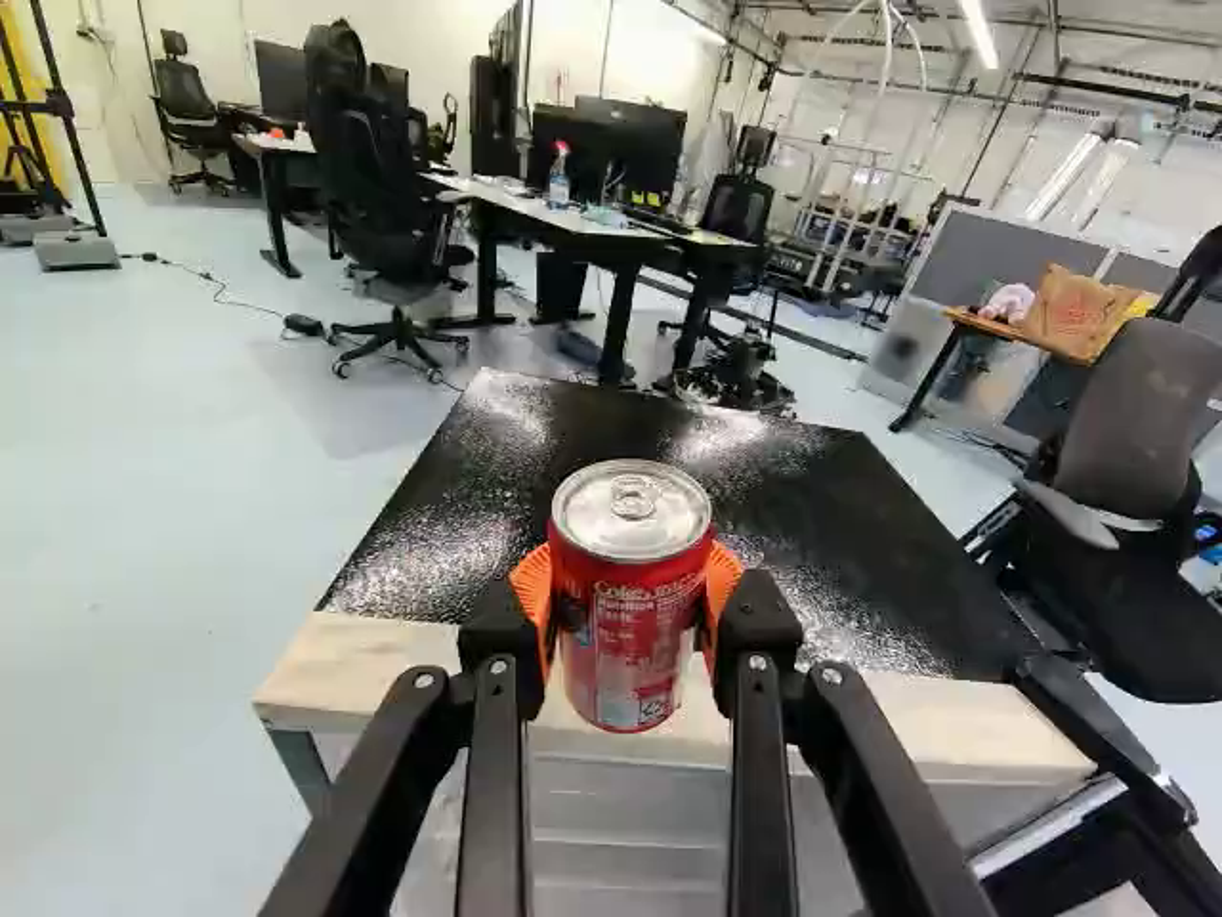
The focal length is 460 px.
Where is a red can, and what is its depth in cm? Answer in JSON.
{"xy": [631, 526], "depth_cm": 16.4}
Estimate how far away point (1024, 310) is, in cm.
237.4
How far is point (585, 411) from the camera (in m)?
0.474
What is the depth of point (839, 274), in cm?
513.6
